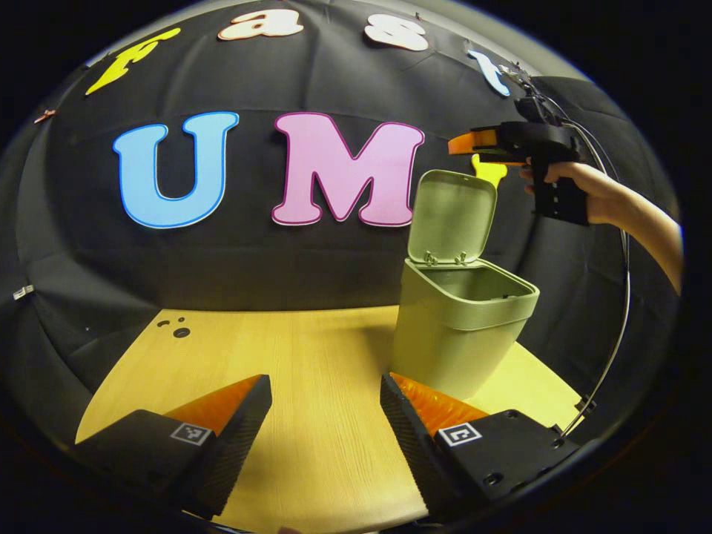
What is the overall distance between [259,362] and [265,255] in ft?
0.949

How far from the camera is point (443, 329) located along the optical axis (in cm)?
30.7

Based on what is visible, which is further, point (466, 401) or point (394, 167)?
point (394, 167)

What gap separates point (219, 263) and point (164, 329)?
0.291 m

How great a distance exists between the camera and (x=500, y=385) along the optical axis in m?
0.417

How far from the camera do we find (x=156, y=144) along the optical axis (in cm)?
31.6

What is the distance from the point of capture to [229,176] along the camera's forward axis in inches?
16.62

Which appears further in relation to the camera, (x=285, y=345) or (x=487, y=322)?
(x=285, y=345)

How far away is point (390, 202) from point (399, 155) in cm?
13.7

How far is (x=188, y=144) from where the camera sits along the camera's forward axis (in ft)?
1.153

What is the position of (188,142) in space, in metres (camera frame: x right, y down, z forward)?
(-0.347, -0.316, 0.349)

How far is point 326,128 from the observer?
44.1cm

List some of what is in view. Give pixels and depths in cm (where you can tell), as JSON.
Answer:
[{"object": "wooden desk", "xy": [308, 414], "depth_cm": 34.3}, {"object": "cable", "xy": [627, 307]}, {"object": "pale green garbage bin", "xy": [452, 334], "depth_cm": 29.8}]

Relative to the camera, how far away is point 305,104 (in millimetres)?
403

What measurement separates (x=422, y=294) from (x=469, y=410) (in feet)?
0.916

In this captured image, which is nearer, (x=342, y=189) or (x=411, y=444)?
(x=411, y=444)

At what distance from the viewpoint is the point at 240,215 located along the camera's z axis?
473mm

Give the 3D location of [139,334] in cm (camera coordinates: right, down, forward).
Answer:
(-63.1, 22.9, 45.7)
